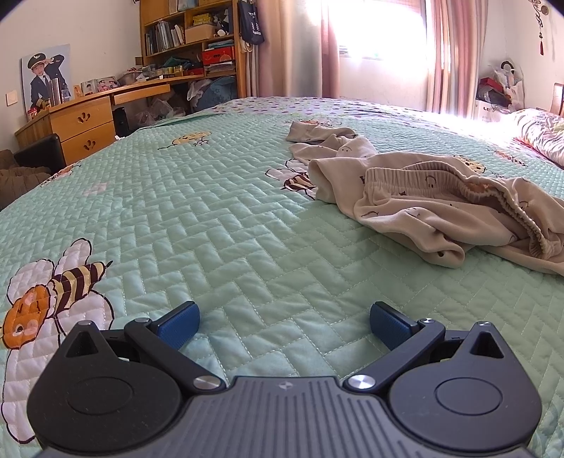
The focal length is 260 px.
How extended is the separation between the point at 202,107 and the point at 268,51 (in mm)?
727

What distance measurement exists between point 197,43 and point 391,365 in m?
2.386

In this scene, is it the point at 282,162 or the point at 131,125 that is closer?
the point at 282,162

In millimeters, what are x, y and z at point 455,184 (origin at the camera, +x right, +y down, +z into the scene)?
(152, -53, 197)

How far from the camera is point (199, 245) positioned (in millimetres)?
192

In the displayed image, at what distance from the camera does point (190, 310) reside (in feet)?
0.411

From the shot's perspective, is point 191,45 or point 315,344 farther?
point 191,45

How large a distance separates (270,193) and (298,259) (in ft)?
0.353

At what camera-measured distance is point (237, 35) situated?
60.50 inches

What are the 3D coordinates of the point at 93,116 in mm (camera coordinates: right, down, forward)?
(-979, -650, 958)

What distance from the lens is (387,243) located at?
0.187 meters

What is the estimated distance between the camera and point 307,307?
143 mm

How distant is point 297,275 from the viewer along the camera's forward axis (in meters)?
0.165

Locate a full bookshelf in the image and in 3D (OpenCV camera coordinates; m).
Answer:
(190,38), at (-0.775, -1.676, 1.559)

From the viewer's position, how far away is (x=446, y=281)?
0.151 metres

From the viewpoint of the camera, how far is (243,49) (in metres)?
1.638

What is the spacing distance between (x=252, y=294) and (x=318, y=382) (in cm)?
9.6

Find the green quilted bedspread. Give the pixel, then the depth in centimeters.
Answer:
[219, 218], 22.3 centimeters

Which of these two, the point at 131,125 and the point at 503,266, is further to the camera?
the point at 131,125
